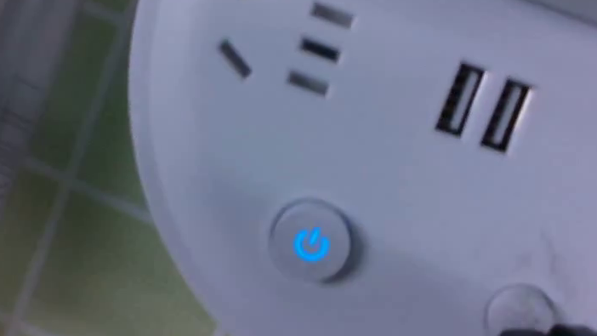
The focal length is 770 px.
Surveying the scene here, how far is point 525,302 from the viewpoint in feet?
0.484

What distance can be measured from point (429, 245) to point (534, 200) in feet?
0.068

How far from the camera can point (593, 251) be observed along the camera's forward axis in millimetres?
147

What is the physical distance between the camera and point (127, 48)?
0.175 metres

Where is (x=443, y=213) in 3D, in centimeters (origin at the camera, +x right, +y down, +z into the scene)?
(2.7, 0.9, 14.7)

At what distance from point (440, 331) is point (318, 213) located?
0.111ft

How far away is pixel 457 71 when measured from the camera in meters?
0.142

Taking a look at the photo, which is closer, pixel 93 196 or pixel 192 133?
pixel 192 133

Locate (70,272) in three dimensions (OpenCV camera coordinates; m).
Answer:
(-0.056, 0.026, 0.186)

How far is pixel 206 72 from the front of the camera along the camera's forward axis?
5.68 inches

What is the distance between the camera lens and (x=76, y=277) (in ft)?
0.610

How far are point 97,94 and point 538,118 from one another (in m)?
0.097

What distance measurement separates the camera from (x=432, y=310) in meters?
0.150

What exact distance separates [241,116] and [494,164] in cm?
4.8

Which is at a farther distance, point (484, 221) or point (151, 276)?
point (151, 276)

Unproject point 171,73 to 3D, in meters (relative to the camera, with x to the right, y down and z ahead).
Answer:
(-0.024, -0.018, 0.145)

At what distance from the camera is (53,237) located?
7.25 inches

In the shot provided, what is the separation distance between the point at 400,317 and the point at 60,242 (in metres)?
0.085

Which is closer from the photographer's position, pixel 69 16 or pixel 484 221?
pixel 484 221

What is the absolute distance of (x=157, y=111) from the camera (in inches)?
5.80

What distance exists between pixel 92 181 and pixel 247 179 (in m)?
0.052
